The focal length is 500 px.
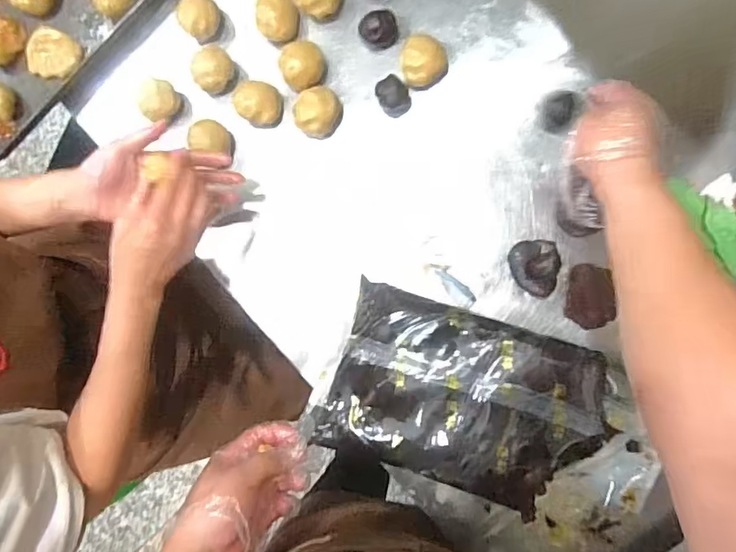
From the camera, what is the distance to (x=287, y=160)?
26.40 inches

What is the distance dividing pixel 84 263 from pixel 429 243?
19.05 inches

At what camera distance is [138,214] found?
495 millimetres

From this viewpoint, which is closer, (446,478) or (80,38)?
(446,478)

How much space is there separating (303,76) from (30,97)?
0.418 m

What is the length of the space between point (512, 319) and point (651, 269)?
0.245 metres

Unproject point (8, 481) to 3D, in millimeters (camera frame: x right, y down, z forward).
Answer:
(-299, 171, 402)

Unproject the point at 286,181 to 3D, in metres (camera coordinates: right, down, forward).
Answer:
(-0.111, -0.129, 0.676)

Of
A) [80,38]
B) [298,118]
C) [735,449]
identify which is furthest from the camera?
[80,38]

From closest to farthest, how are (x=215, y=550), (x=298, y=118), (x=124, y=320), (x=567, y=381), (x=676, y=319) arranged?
(x=676, y=319)
(x=215, y=550)
(x=124, y=320)
(x=567, y=381)
(x=298, y=118)

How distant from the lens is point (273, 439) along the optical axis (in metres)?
0.511

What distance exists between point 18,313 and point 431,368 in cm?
44.0

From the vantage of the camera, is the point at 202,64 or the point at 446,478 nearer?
the point at 446,478

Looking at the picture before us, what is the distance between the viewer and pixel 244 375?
2.517 ft

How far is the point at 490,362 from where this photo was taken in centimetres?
54.7

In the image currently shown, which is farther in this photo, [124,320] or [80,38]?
[80,38]

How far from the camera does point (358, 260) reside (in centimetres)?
69.1

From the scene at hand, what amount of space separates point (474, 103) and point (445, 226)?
15.8 centimetres

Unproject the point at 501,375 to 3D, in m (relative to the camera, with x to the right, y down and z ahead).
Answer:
(0.143, 0.107, 0.543)

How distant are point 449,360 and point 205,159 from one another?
0.351 meters

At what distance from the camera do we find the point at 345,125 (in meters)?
0.669

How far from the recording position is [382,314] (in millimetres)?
580

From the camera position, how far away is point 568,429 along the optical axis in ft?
1.747
